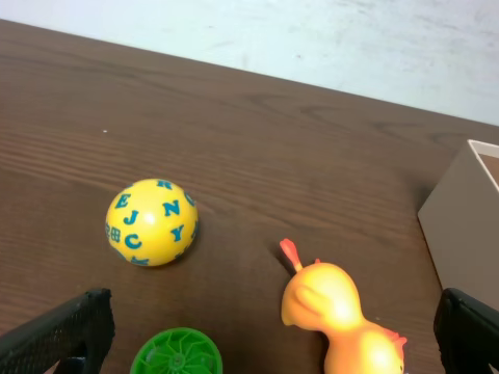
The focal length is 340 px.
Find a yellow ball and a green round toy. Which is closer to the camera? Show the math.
Yellow ball: at (153, 212), depth ~ 22.9 cm
Green round toy: at (180, 351), depth ~ 19.9 cm
Compare the depths: 19.9 < 22.9
Answer: green round toy
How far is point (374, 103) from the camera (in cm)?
58.3
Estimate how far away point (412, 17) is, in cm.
50.7
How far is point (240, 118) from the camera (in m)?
0.46
